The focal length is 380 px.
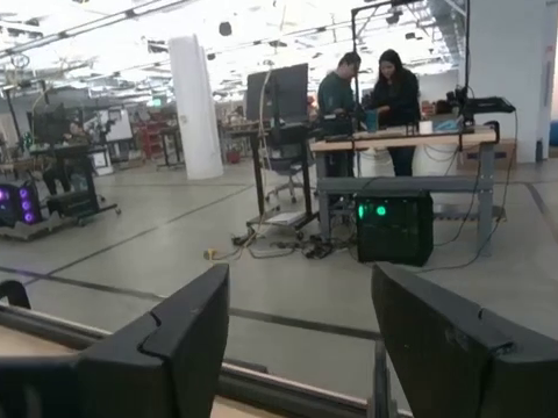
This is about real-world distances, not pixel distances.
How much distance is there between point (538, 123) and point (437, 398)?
646.1 centimetres

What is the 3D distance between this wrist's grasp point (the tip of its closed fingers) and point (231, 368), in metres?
0.309

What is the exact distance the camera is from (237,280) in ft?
8.562

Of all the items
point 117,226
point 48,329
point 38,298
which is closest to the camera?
point 48,329

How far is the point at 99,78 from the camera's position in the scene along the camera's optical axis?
544.3 centimetres

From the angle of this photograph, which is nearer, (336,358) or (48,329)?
(48,329)

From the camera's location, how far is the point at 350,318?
2040 mm

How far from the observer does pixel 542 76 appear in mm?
5252

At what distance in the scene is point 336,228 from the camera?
322.4 centimetres

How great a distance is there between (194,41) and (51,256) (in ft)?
10.521

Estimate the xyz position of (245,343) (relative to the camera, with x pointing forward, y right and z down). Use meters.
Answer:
(1.893, -0.169, 0.676)

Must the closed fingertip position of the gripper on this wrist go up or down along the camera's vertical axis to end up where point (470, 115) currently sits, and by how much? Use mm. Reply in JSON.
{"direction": "up", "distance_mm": 708}

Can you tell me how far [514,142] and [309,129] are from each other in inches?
137.84

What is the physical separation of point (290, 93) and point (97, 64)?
12.268 ft

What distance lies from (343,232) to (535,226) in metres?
1.546

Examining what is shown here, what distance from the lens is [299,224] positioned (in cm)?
330.3

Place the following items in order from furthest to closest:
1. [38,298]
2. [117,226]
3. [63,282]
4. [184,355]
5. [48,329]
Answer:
[117,226] → [63,282] → [38,298] → [48,329] → [184,355]

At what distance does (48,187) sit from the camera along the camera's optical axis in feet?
12.876

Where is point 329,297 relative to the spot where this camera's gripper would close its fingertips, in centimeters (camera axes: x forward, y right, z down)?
(216.0, 29.4, 51.3)

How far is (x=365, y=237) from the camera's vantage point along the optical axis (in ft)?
8.950

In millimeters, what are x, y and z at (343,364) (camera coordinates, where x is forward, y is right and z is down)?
(1684, 285, 691)

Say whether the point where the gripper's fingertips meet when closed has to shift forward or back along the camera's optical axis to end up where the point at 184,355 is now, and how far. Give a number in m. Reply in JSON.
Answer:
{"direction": "back", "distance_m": 0.043}

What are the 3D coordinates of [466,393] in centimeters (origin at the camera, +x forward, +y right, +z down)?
(6.5, 3.2, 3.2)

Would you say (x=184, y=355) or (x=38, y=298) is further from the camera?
(x=38, y=298)

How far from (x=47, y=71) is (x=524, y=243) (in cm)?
615.1

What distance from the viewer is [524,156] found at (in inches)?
214.01

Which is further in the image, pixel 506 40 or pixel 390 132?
pixel 506 40
